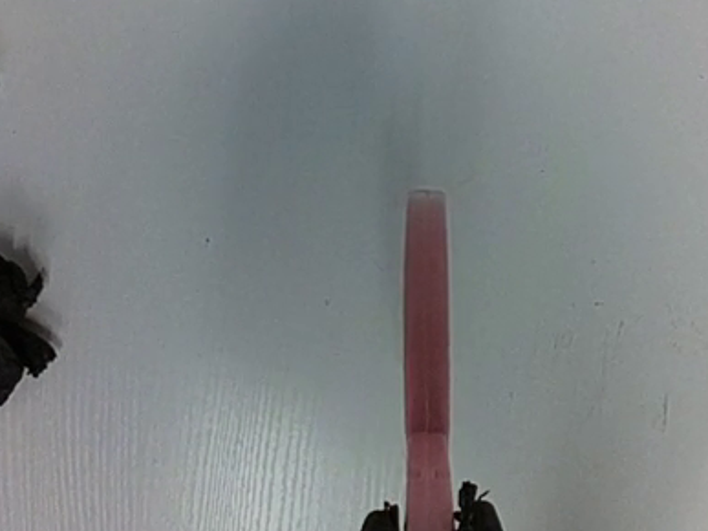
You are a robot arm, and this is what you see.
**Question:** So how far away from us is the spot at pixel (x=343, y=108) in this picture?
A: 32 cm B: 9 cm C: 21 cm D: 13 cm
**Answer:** A

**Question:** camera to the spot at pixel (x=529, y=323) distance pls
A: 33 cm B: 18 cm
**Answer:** A

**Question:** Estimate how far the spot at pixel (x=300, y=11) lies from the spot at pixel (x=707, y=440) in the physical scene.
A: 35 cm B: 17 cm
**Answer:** A

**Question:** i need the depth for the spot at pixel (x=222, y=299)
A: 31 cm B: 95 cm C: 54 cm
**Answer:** A

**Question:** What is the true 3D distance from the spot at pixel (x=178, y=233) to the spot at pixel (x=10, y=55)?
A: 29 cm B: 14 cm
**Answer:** B

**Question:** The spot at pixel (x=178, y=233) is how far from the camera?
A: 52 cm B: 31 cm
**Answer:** B

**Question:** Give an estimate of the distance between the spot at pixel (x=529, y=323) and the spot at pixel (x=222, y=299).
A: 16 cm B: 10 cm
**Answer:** A

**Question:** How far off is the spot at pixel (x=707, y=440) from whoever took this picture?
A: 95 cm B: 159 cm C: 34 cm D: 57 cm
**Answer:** C

